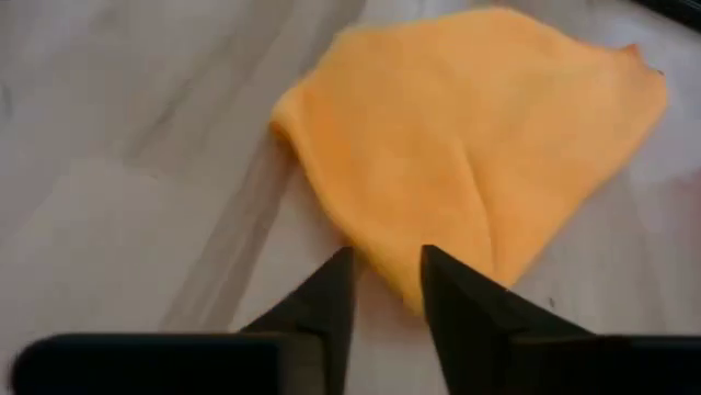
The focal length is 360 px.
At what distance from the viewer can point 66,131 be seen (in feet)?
0.539

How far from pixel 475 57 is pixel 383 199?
0.139 metres

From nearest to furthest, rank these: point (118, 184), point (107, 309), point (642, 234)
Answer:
point (107, 309) → point (118, 184) → point (642, 234)

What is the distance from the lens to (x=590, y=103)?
26.0cm

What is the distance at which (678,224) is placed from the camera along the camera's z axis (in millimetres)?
255

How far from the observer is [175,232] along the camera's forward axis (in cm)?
15.5

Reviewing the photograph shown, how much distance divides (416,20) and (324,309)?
288 mm

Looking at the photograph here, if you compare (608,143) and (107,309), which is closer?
(107,309)

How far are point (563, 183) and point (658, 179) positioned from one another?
5.01 inches

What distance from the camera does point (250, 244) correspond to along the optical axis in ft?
0.530

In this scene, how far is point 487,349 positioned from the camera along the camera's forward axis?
0.209 ft

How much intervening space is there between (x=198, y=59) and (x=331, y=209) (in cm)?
12.4

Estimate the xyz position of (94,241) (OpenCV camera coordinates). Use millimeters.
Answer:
(-106, 17, 144)

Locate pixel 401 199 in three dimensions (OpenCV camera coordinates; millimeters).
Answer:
(24, 0, 175)

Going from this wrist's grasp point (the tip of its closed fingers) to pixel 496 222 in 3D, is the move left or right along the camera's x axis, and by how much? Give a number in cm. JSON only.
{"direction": "right", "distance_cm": 6.5}

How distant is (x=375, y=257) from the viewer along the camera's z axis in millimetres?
161

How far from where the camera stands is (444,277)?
0.084m

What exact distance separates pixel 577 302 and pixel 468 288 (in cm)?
16.1

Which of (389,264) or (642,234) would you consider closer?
(389,264)

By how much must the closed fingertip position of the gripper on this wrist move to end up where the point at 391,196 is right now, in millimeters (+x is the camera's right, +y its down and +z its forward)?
(9, -20, 66)

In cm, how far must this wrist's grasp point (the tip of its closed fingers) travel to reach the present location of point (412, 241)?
5.8

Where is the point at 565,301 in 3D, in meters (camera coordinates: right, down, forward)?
(0.118, 0.056, 0.194)

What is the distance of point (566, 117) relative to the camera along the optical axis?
0.244 metres

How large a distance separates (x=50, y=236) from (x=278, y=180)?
0.096 meters

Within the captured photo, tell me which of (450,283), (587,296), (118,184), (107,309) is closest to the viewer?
(450,283)

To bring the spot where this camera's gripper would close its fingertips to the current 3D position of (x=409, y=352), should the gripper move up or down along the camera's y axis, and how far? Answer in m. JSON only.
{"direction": "down", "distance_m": 0.049}

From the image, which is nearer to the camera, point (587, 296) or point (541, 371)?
point (541, 371)
